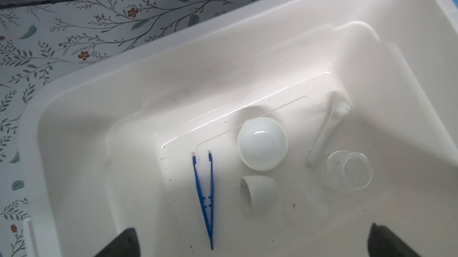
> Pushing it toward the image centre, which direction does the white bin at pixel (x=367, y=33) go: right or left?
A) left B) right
A
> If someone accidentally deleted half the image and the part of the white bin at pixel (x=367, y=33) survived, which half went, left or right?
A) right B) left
B
